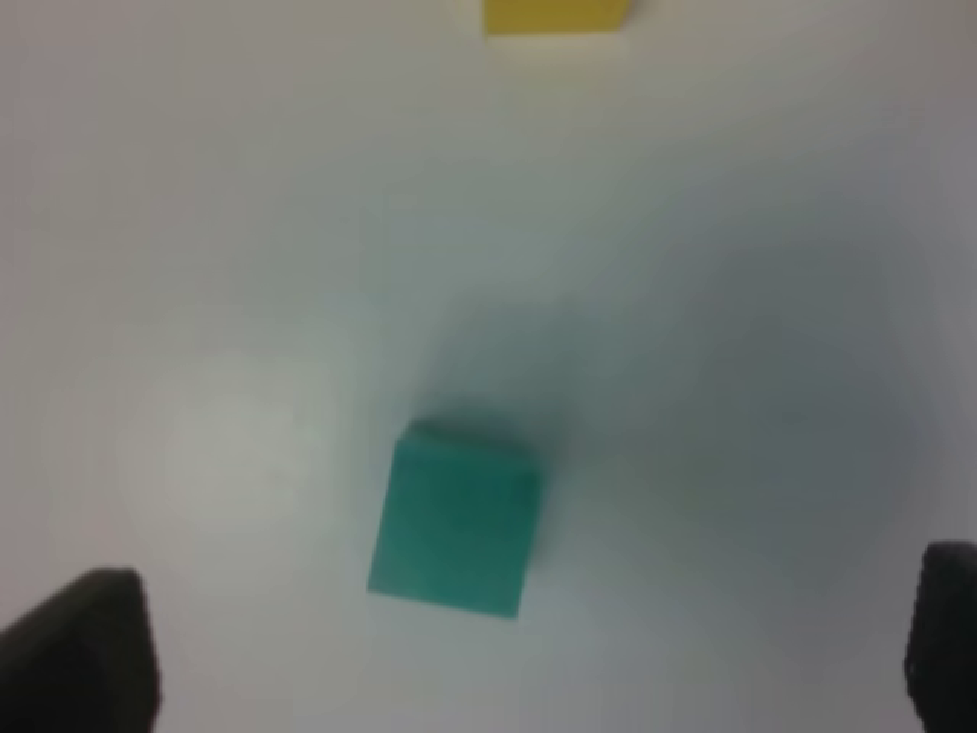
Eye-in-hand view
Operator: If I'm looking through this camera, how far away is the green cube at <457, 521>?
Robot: I'd say 23.7 centimetres.
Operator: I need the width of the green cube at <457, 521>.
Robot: Best guess: 4.0 centimetres.
